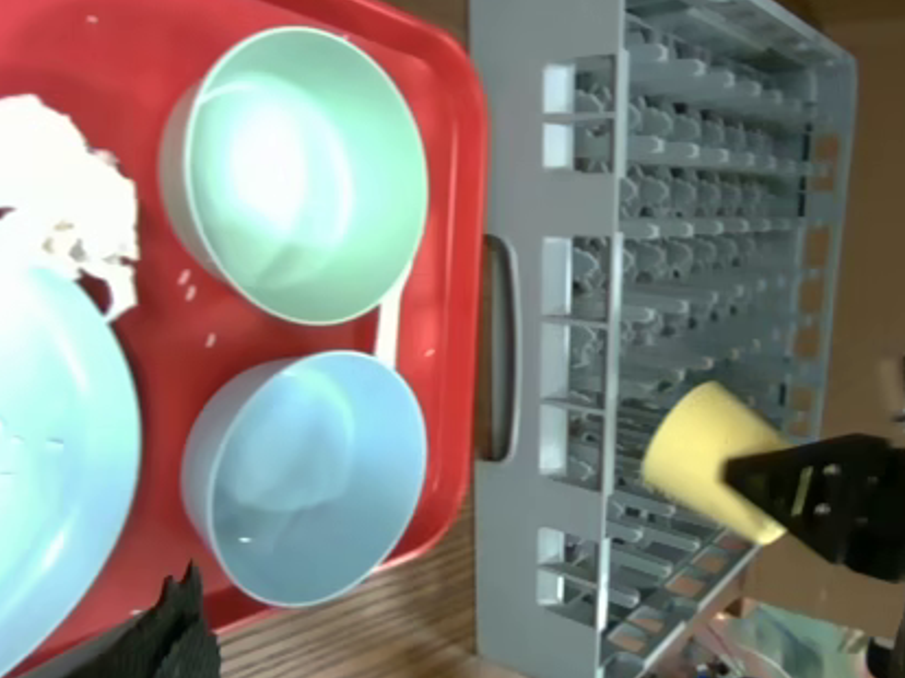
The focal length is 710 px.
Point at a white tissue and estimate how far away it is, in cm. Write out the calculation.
Pixel: (25, 167)
Opposite edges: (5, 247), (89, 149)
Apparent size = √((89 − 5)² + (247 − 149)²) = 129 px
True size ≈ 4.2 cm
Depth = focal length × true size ÷ apparent size = 710 × 4.2 ÷ 129 = 23.1 cm
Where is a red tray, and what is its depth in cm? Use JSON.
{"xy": [108, 51], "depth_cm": 26.3}
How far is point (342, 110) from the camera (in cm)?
32.9
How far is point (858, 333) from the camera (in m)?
0.884
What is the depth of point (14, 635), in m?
0.256
